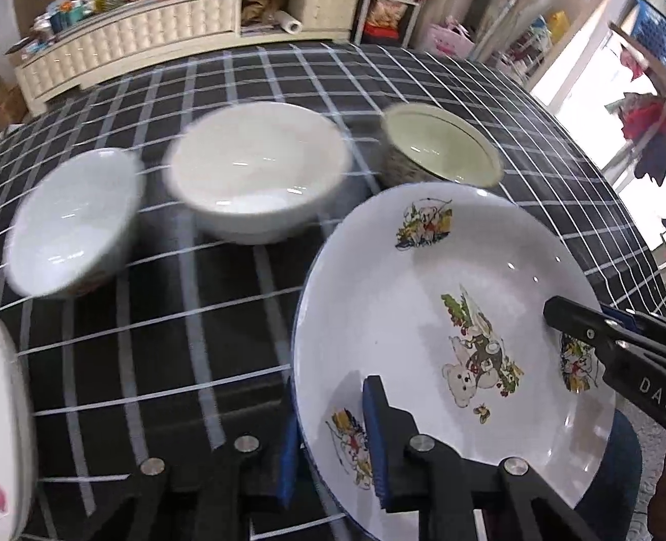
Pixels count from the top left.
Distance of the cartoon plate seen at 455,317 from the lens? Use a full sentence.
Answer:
Measured from the camera, the cartoon plate seen at 455,317 is 14.7 cm away.
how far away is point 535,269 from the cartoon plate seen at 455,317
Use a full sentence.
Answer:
Point 535,269 lies at a distance from the cartoon plate seen at 455,317 of about 6.5 cm.
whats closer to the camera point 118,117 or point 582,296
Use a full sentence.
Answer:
Point 118,117 and point 582,296 differ in depth, and the closer of them is point 582,296.
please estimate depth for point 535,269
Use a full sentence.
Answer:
Point 535,269 has a depth from the camera of 15.8 cm.
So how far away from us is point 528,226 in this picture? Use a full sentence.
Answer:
From the viewpoint of this photo, point 528,226 is 15.5 cm away.
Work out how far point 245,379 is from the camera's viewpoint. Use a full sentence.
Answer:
Point 245,379 sits 16.8 cm from the camera.
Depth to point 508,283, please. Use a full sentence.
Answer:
Point 508,283 lies at roughly 16.0 cm from the camera.
